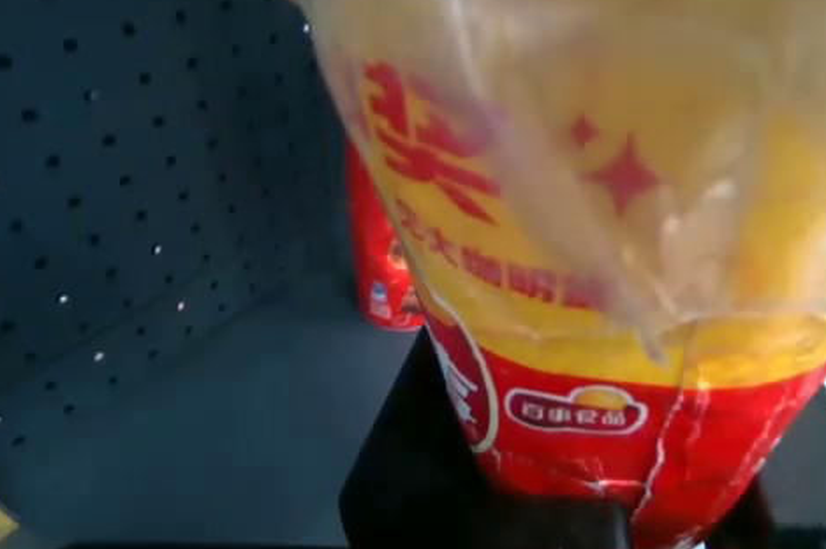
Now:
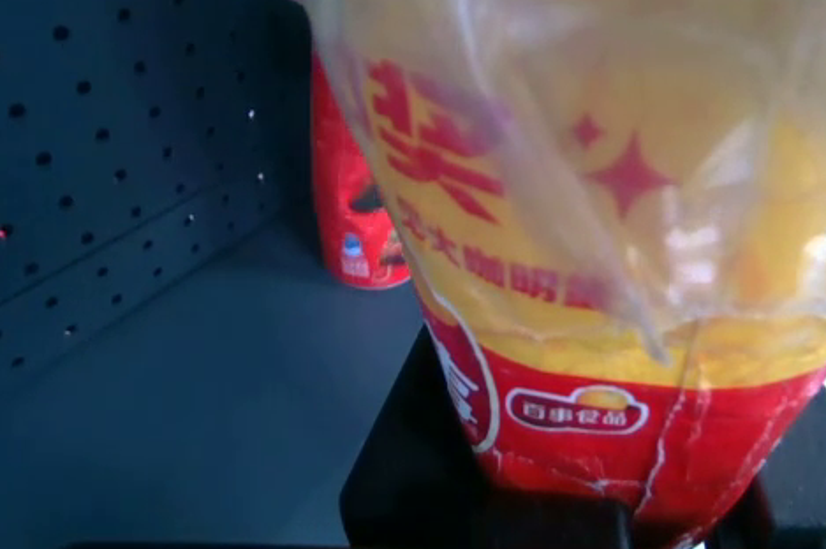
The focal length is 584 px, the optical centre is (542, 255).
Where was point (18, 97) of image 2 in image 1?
[122, 173]
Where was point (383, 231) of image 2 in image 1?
[404, 282]
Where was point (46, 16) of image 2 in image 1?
[146, 112]
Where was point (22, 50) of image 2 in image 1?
[128, 138]
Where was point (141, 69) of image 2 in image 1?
[211, 147]
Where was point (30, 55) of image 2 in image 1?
[133, 141]
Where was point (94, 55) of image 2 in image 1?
[177, 139]
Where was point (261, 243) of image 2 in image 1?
[303, 290]
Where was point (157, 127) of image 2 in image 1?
[221, 193]
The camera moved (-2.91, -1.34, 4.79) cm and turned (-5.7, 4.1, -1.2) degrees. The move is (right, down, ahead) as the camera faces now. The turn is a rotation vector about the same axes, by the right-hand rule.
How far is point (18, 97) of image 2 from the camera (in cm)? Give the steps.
Match in image 1: (122, 173)
Lens distortion: small
Corrected for the turn = (122, 173) rotated by (5.7, -4.1, 1.2) degrees = (48, 96)
Parallax in x = 48 − 18 = 30 px
Pixels from centre = 48 − 542 = -494 px
Depth = (focal length × move right − pixels from centre × move ahead) / parallax = (584 × (-2.91) − (-494) × 4.79) / 30 = (-1699.44 − (-2366.26)) / 30 = 666.82 / 30 = 22.2 cm
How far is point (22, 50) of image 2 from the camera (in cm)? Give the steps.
Match in image 1: (128, 138)
Lens distortion: small
Corrected for the turn = (128, 138) rotated by (5.7, -4.1, 1.2) degrees = (52, 58)
Parallax in x = 52 − 22 = 30 px
Pixels from centre = 52 − 542 = -490 px
Depth = (focal length × move right − pixels from centre × move ahead) / parallax = (584 × (-2.91) − (-490) × 4.79) / 30 = (-1699.44 − (-2347.1)) / 30 = 647.66 / 30 = 21.6 cm
